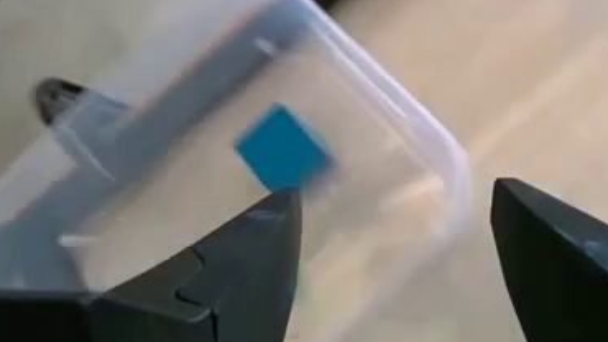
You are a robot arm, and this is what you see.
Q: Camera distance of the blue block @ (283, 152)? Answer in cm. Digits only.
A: 24.4
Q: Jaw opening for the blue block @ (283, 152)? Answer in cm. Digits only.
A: 3.8
